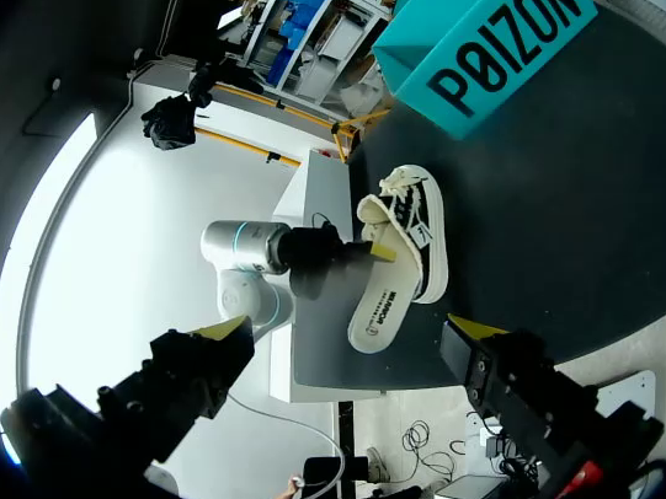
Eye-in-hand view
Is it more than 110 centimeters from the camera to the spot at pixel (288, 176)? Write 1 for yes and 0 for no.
1
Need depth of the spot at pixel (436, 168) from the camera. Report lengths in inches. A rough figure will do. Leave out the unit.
17
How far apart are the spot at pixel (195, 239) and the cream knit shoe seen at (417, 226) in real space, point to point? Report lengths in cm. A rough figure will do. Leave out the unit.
172
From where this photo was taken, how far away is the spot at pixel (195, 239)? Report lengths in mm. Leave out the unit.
1680
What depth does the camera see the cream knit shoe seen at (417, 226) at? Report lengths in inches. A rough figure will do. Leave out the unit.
15
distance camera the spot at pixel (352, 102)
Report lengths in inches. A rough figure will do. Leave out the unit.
92
